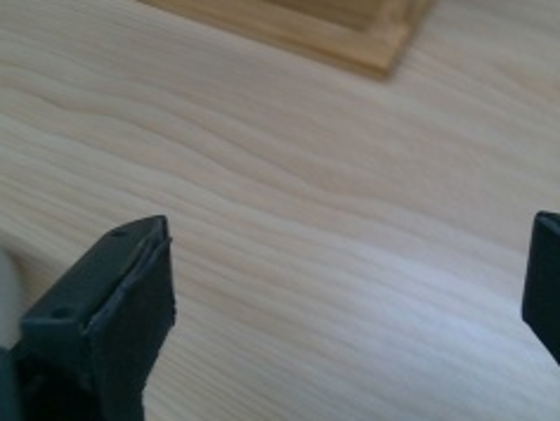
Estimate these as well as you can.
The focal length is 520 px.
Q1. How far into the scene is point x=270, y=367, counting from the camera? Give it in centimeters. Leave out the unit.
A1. 17.5

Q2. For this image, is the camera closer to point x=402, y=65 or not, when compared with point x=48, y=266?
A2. No

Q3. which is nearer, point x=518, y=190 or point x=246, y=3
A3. point x=518, y=190

